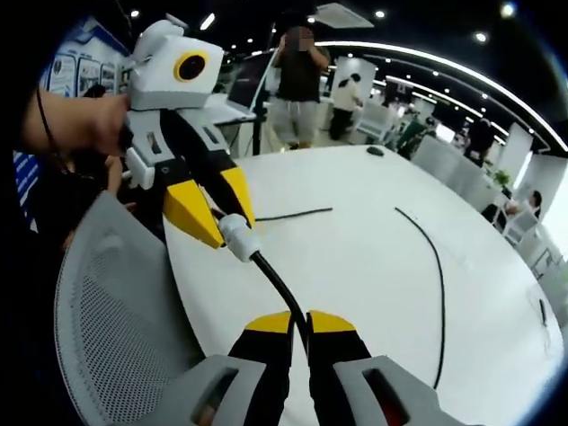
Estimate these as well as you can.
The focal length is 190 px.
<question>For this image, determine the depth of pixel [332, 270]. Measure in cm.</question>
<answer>Approximately 31.4 cm.</answer>
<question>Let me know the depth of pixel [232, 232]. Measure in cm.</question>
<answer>Approximately 11.2 cm.</answer>
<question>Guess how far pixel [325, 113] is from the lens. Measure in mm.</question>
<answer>Approximately 3745 mm.</answer>
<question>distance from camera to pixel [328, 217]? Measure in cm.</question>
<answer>Approximately 42.9 cm.</answer>
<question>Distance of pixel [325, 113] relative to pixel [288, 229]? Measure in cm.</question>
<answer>Approximately 413.8 cm.</answer>
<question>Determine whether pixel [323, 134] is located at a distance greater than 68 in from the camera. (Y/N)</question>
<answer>Y.</answer>
